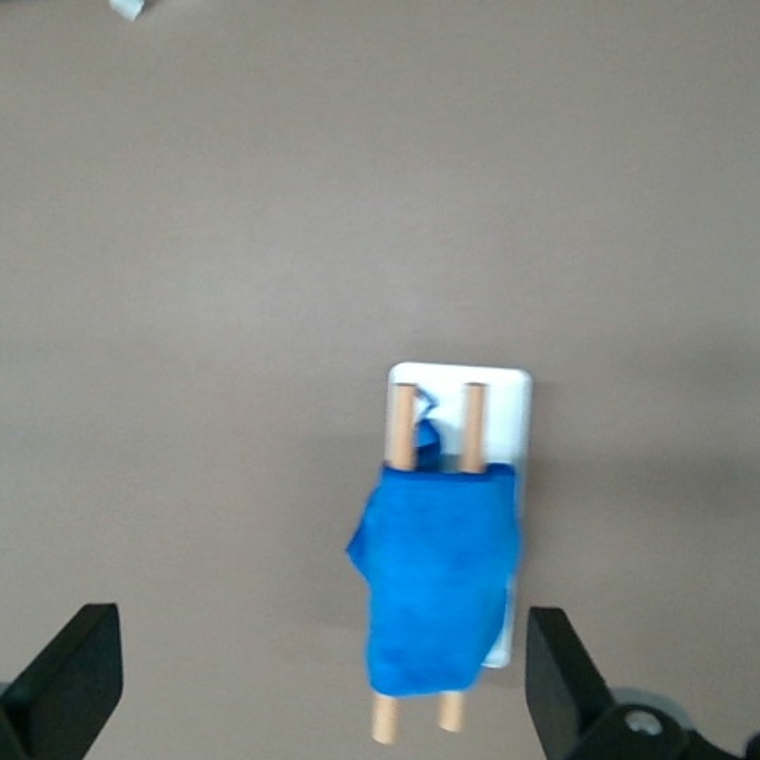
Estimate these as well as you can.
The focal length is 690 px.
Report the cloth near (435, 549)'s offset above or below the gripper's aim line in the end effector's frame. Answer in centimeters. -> 6.1 cm down
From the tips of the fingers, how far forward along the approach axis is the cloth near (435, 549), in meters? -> around 0.262 m
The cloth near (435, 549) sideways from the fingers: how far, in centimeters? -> 5.2 cm to the right
